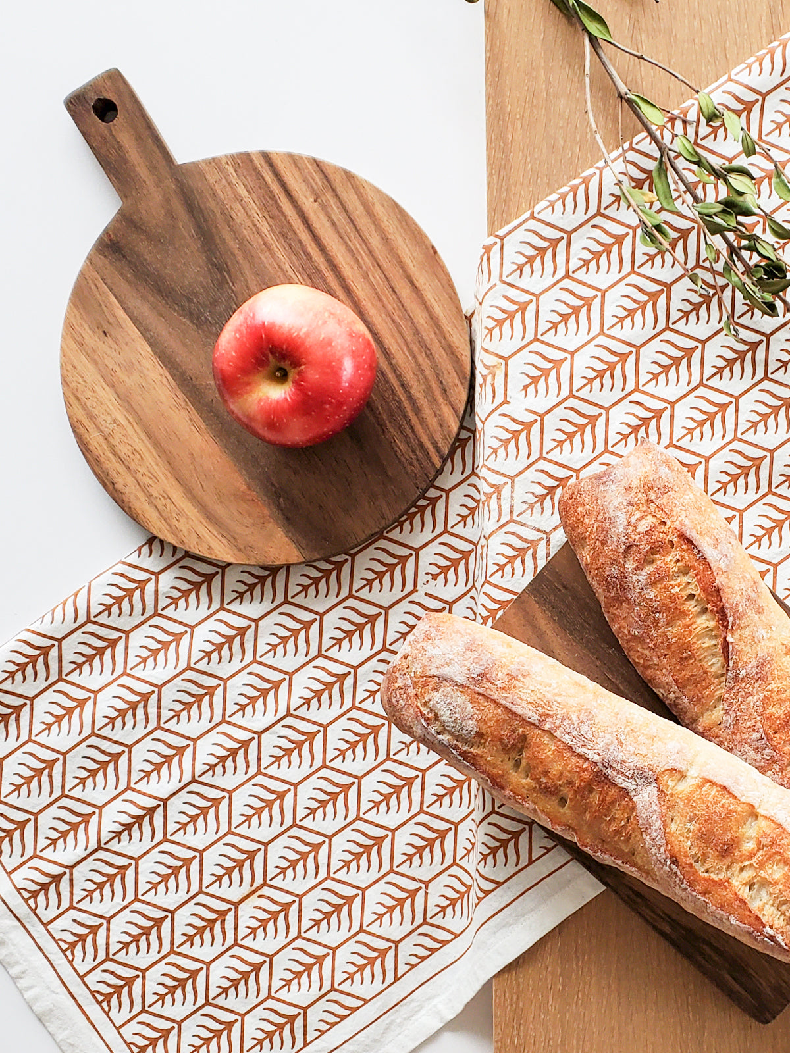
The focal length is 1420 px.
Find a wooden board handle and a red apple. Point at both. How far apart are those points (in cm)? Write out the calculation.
Wooden board handle: pixel (121, 136), depth ≈ 71.5 cm
Red apple: pixel (294, 366), depth ≈ 67.0 cm
Gap across the image ≈ 15.1 cm
Depth gap = 71.5 − 67.0 = 4.5 cm
Total distance = √(gap across the image² + depth gap²) = √(15.1² + 4.5²) = 15.8 cm
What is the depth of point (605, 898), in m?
0.668
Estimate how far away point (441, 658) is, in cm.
62.6
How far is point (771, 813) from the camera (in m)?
0.590
